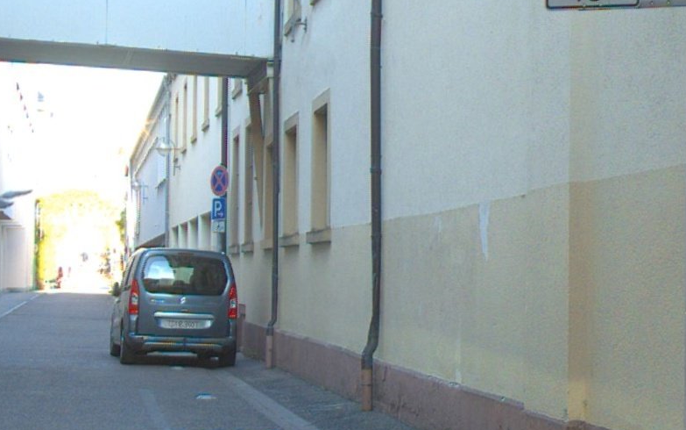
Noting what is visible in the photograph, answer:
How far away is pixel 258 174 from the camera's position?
2395 centimetres

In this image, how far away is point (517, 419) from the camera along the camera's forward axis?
9.23 m

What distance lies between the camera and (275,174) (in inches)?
923

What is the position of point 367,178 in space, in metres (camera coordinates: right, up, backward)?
(0.26, 0.36, -14.83)

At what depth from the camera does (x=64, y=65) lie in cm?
2324

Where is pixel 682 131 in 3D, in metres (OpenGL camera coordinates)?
(1.61, 0.38, -6.63)

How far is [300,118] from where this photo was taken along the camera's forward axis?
19573 mm

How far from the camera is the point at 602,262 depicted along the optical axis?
777 centimetres

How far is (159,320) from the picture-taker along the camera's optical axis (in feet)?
73.1

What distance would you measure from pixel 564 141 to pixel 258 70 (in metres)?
15.0

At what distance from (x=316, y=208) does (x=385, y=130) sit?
451cm

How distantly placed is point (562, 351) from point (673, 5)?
2769mm

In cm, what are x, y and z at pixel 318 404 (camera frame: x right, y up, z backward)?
(-25, -191, -1512)

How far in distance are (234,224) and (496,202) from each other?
1917 centimetres

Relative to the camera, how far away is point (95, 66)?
23.2 m

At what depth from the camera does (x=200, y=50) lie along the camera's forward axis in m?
21.5

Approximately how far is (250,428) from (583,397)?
5216 millimetres
